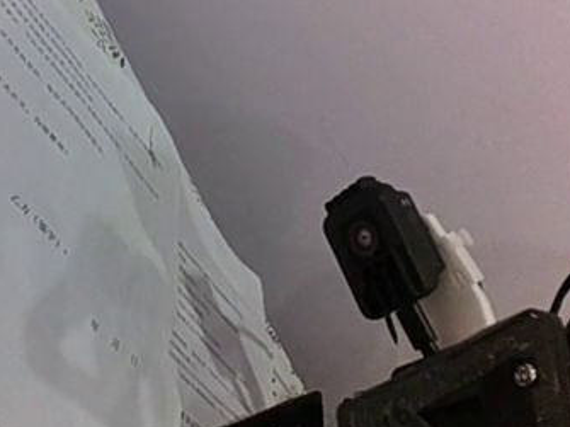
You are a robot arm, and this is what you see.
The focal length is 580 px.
Depth comparison between the surface at (484, 250) and the surface at (528, 320): which is farther? Tell me briefly.
The surface at (484, 250), I'd say.
I'm trying to figure out if the surface at (412, 19) or the surface at (85, 375) is closer to the camera. Which? Tell me briefly.
The surface at (85, 375), it seems.
Is it the case that the surface at (179, 179) lies farther from the camera than the surface at (247, 94)?
nope
